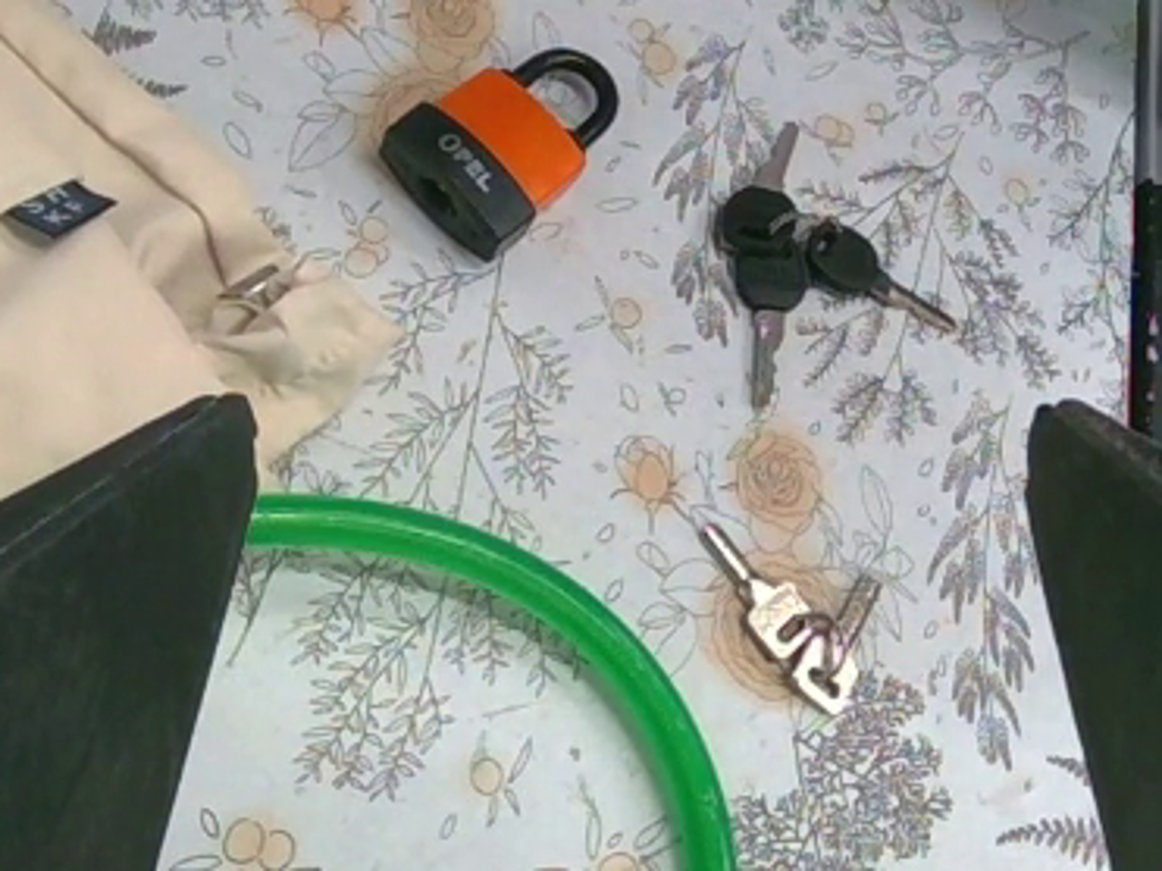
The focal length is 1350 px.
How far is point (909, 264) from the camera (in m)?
0.431
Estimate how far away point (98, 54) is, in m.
0.358
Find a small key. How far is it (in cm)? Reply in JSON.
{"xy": [778, 612], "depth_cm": 37.0}
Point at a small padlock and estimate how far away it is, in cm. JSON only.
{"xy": [483, 151], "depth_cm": 37.4}
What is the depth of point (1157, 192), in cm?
47.1
